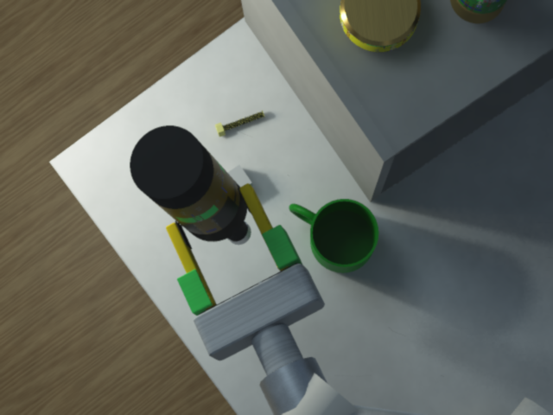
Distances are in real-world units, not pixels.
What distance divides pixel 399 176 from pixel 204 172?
1.564 ft

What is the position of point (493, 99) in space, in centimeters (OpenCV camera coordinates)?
(28.5, -14.1, 174.3)

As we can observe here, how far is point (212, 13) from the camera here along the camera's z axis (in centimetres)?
251.0

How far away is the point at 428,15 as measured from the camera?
56.51 inches

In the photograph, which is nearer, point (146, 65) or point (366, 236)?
point (366, 236)

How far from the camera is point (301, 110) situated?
5.786 ft

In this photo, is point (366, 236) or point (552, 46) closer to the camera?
point (552, 46)

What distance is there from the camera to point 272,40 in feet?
5.379

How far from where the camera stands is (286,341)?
1.385m

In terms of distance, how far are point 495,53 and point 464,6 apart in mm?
69

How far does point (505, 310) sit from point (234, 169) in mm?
396

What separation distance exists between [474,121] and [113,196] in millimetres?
484

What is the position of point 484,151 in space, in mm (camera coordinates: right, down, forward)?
(273, -73, 1750)

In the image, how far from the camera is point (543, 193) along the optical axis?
1.741 meters

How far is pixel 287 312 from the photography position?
138.4 centimetres

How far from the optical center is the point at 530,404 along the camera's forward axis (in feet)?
4.098

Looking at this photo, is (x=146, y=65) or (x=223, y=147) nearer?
(x=223, y=147)
